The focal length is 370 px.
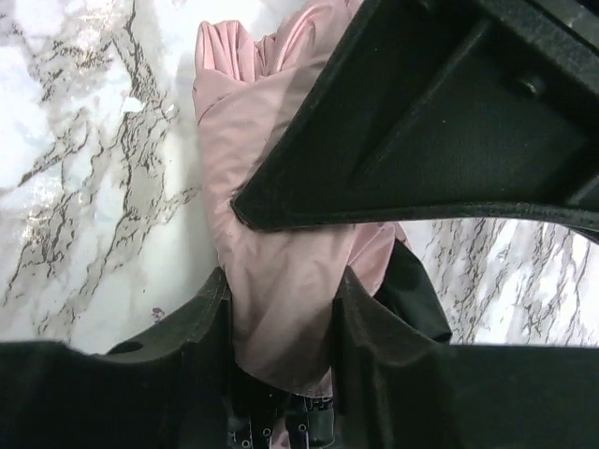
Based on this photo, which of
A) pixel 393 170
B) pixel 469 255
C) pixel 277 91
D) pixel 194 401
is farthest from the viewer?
pixel 469 255

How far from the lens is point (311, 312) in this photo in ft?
0.383

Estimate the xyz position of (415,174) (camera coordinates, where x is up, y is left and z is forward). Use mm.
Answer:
(13, -28, 91)

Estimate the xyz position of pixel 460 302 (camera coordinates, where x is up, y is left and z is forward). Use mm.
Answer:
(-42, -88, 203)

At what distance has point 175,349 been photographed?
6.8 cm

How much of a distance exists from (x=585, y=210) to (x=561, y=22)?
36mm

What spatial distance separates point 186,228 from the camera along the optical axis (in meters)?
0.149

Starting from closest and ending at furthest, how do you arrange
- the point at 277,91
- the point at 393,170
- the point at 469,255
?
1. the point at 393,170
2. the point at 277,91
3. the point at 469,255

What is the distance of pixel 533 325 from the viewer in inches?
8.88

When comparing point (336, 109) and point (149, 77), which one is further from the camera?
point (149, 77)

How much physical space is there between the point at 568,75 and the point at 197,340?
0.088 m

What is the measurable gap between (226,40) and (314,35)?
31 millimetres

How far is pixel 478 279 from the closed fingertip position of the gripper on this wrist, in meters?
0.120

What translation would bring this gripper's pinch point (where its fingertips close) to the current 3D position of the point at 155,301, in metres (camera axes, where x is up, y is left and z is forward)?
(-0.011, 0.054, 0.000)

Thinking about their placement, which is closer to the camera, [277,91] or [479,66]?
[479,66]

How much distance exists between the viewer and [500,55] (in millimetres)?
75

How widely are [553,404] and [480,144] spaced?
2.59 inches

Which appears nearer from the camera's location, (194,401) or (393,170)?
(194,401)

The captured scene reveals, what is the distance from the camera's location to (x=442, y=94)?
82mm

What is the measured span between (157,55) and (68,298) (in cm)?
9.8

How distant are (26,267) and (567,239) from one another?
0.921 feet

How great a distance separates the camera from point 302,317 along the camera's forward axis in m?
0.116

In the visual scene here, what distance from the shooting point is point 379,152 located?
0.092 meters

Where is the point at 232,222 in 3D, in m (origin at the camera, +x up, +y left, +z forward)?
(0.001, 0.023, 0.121)

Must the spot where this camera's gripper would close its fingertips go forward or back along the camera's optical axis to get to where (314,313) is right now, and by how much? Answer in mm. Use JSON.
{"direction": "back", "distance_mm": 32}

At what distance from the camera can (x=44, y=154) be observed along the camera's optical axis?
0.129 metres

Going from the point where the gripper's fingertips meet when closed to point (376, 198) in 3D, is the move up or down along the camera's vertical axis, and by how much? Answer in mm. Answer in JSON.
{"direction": "up", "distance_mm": 27}
